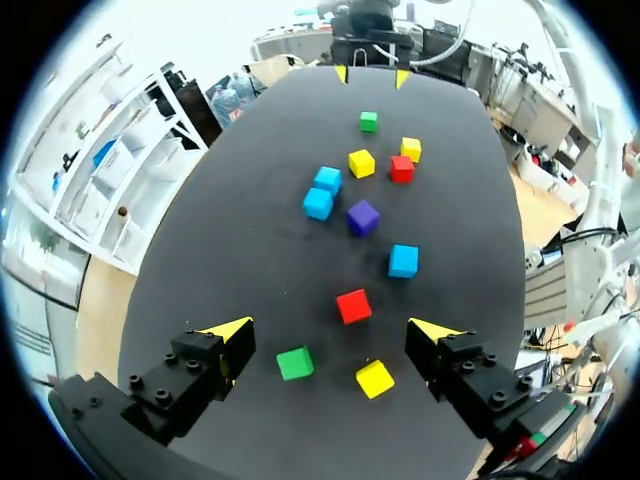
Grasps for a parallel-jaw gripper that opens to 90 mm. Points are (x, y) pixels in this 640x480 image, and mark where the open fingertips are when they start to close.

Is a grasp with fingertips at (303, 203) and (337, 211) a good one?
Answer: Yes

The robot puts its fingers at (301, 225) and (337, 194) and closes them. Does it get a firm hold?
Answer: No

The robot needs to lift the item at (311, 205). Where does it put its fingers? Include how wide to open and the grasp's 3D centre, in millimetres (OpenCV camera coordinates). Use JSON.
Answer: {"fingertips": [[296, 211], [344, 205]], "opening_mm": 70, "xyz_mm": [-14, -51, 298]}

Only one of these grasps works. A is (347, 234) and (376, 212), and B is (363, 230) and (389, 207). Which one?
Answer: A

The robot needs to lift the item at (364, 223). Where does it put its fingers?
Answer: [[339, 233], [374, 203]]

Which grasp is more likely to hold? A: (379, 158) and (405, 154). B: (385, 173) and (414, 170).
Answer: B

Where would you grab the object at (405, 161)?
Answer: [[384, 172], [415, 172]]

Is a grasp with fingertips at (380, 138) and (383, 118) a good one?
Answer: No

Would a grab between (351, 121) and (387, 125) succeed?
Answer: Yes

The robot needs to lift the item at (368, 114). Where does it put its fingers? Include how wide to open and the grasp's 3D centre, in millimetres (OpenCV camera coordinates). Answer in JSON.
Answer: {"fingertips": [[356, 124], [380, 126]], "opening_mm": 50, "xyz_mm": [78, -238, 369]}

